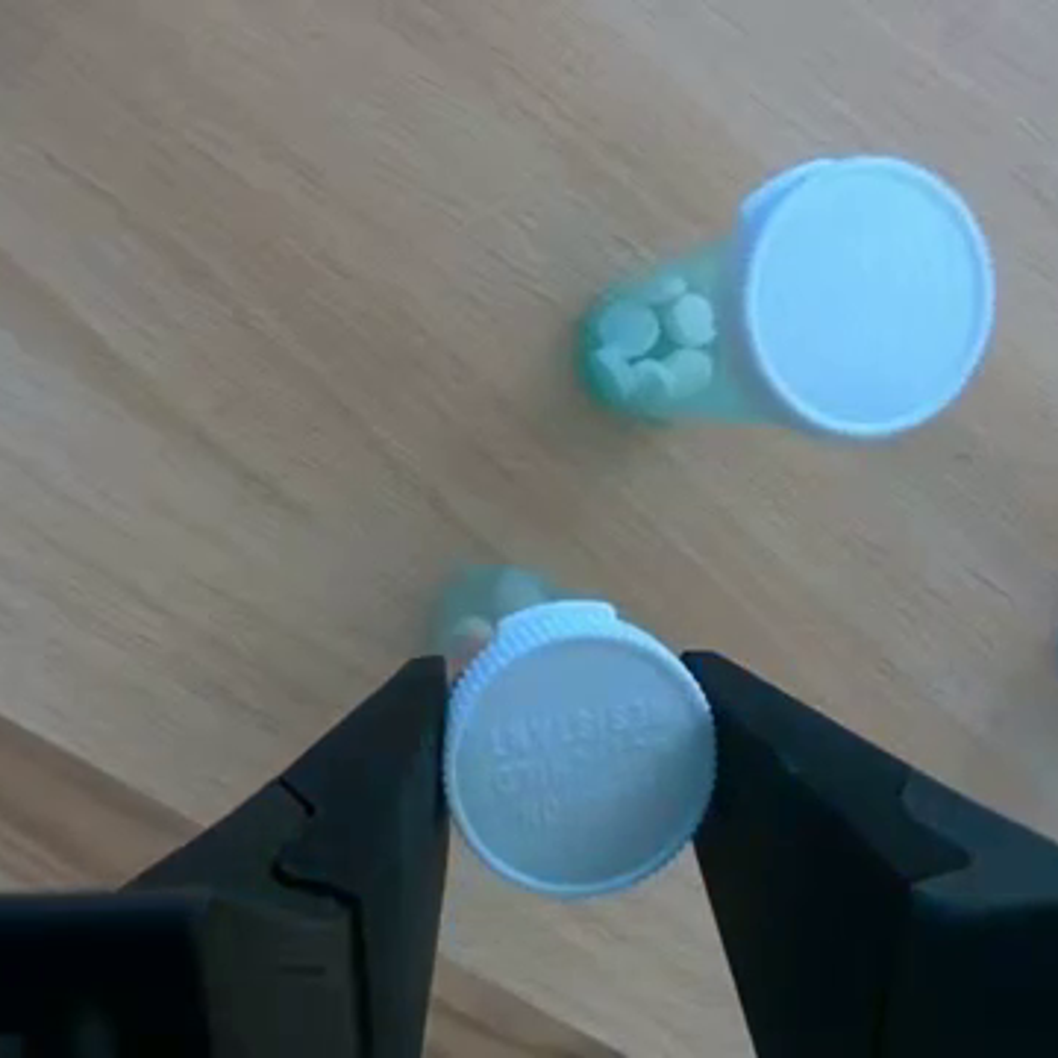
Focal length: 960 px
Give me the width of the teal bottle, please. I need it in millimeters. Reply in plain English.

Something like 25 mm.

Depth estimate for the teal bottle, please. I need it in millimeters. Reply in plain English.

Depth: 87 mm.

